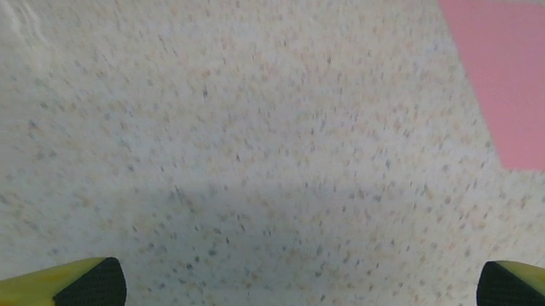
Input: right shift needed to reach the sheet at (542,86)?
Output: Yes
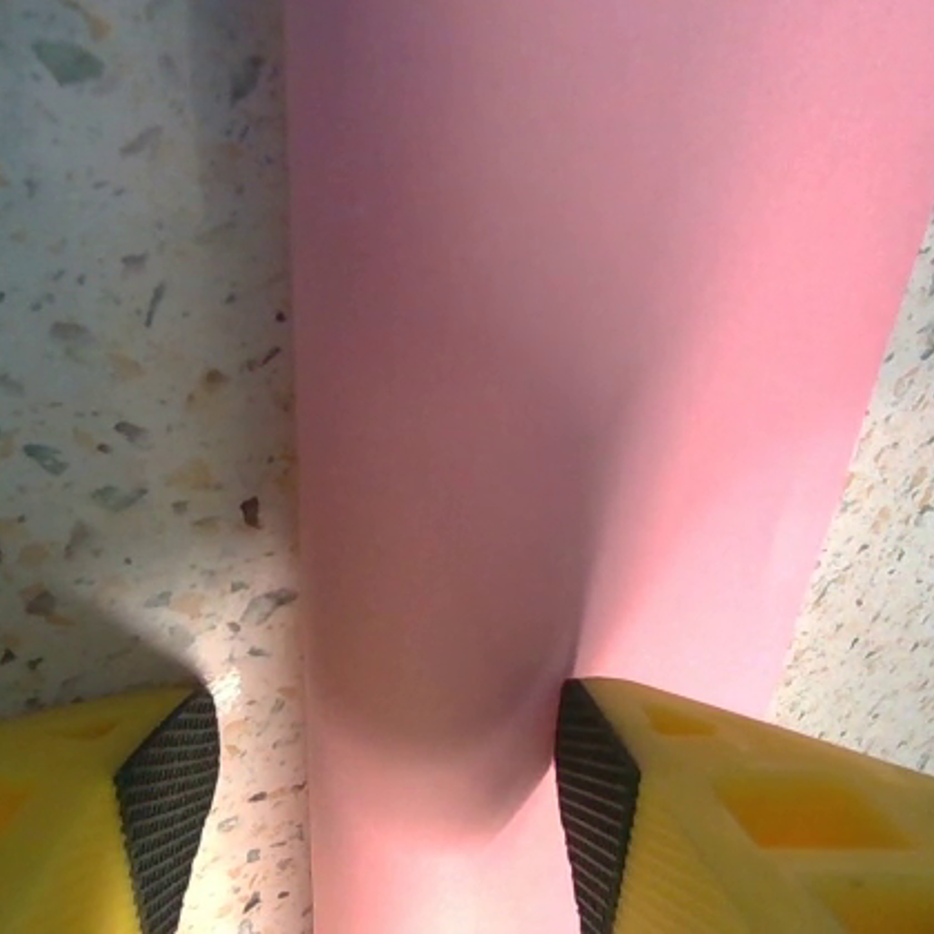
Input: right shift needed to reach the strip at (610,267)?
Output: Yes
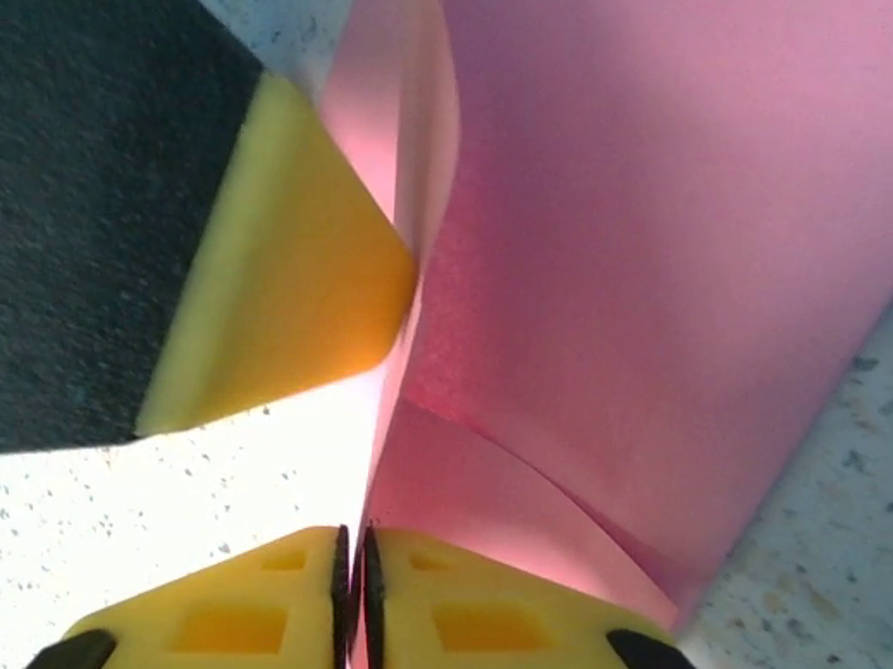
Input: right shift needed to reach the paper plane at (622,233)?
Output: Yes
